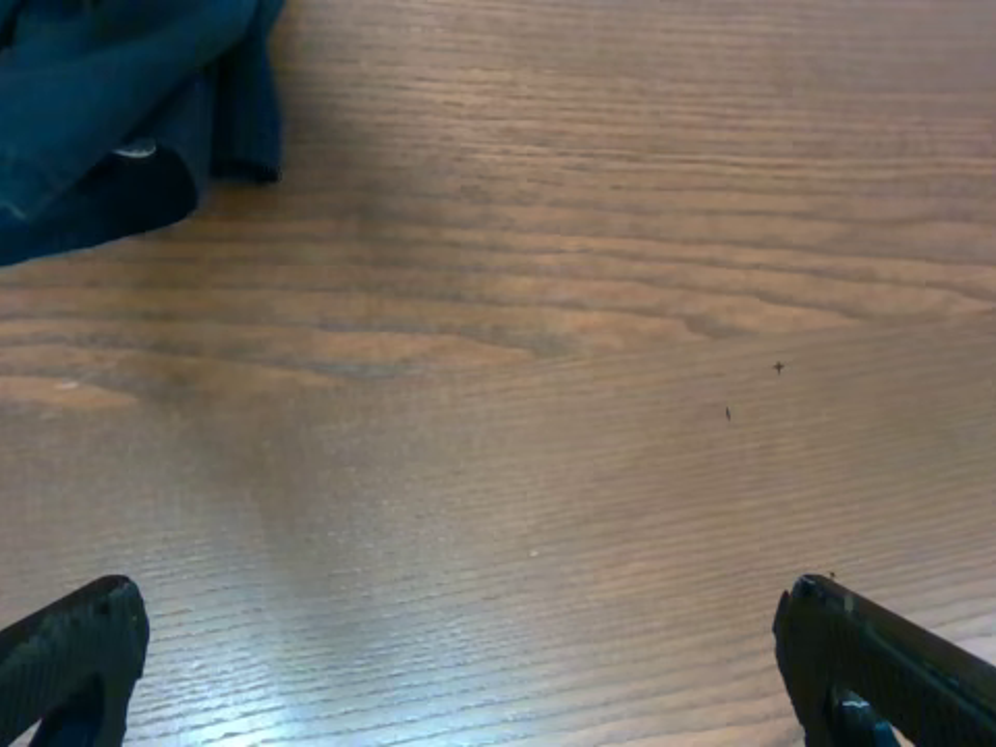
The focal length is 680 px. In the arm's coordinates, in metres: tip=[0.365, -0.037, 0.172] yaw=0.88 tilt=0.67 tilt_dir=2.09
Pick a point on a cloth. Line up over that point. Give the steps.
Cloth: pixel (19, 125)
Where the gripper would land: (338, 531)
Error right in the picture ~ -0.098 m
Error up in the picture ~ 0.112 m
Picture right, in the arm's axes = (cos(yaw), sin(yaw)) = (cos(0.88), sin(0.88)) = (0.637, 0.771)
Picture up, in the arm's axes = (-sin(yaw), cos(yaw)) = (-0.771, 0.637)
Move = error right * picture right + error up * picture up = -0.098 * (0.637, 0.771) + 0.112 * (-0.771, 0.637) = (-0.149, -0.004) m
Goal = tip + move = (0.365, -0.037) + (-0.149, -0.004) = (0.216, -0.041) m
Distance to move = sqrt((-0.149)**2 + (-0.004)**2) = 0.149 m
Lined up before the move (within 0.02 m)? 0.149 >= 0.02, so no
